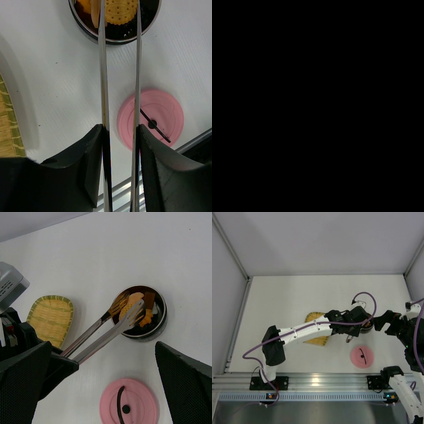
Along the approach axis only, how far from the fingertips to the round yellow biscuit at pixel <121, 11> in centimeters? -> 15.3 centimeters
